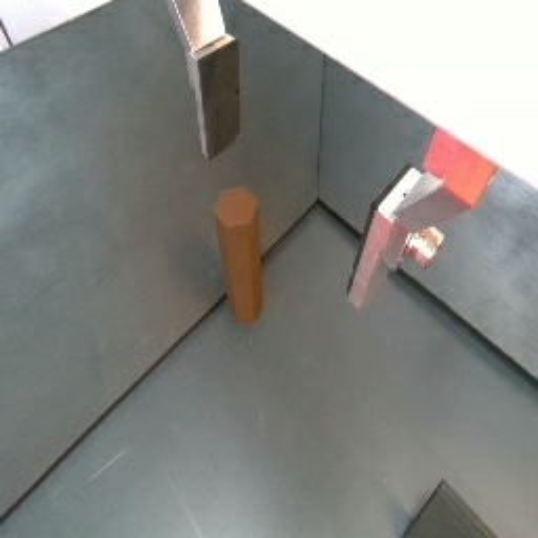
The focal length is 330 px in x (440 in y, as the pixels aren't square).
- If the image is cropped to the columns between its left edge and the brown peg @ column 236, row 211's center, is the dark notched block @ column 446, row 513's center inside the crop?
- No
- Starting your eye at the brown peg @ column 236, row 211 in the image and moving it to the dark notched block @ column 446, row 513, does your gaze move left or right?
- Right
